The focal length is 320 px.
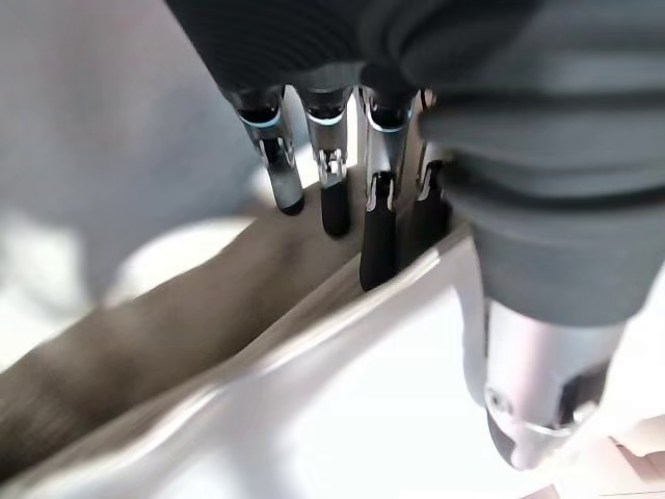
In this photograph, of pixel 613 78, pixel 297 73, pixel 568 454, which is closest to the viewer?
pixel 613 78

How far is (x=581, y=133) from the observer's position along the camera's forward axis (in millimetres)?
42

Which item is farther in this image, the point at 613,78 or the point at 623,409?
the point at 623,409

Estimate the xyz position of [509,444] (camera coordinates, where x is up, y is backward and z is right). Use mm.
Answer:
(-44, -81, 42)

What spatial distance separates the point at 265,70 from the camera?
0.203ft

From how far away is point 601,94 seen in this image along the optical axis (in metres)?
0.04

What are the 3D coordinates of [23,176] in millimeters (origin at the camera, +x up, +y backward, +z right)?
(31, -110, -108)

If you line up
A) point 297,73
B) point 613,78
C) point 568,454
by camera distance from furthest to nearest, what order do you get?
point 568,454
point 297,73
point 613,78

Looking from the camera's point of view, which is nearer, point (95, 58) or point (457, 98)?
point (457, 98)

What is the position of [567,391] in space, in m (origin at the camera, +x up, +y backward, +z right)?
(-0.026, -0.069, 0.048)

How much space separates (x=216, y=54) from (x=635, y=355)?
0.12 metres

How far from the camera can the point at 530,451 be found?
7.9 centimetres

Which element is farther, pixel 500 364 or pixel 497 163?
pixel 500 364

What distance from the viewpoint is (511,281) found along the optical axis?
6.2 centimetres

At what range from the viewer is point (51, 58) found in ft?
0.34

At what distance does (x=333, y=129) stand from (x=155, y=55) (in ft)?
0.21

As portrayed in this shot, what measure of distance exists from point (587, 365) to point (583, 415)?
0.02 m

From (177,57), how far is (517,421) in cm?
15.2

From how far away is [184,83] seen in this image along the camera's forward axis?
116 millimetres

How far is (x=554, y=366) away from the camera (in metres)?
0.07

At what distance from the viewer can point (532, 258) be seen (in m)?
0.06

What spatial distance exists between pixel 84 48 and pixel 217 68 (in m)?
0.08

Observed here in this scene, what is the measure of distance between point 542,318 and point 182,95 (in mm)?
131
